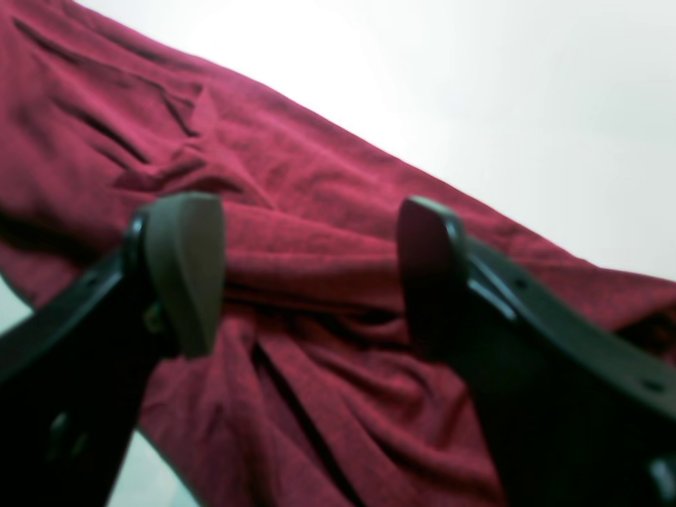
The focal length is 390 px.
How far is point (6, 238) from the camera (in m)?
0.20
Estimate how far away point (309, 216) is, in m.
0.21
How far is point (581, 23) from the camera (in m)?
0.26
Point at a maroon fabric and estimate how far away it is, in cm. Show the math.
Location: (59, 120)
Endpoints: (178, 470), (338, 128)
Size in pixels = √((338 - 178)² + (470 - 128)²) = 378 px
True size ≈ 19.3 cm
Depth = focal length × true size / size in pixels = 390 × 19.3 / 378 = 19.9 cm
